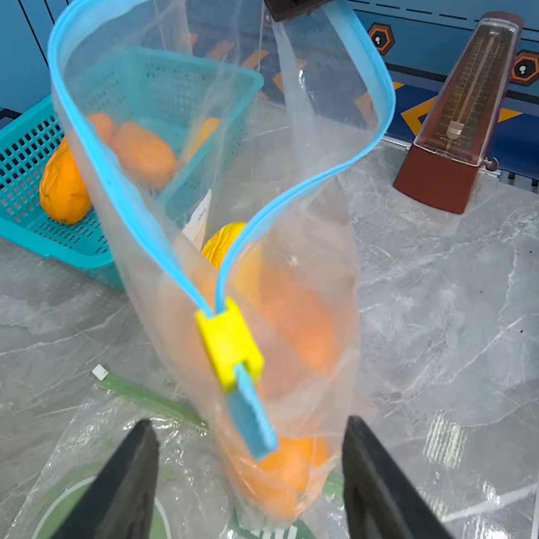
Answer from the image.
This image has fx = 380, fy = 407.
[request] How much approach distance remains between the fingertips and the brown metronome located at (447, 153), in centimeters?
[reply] 37.8
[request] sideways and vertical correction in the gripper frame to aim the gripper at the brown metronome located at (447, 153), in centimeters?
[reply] right 23.7, down 4.4
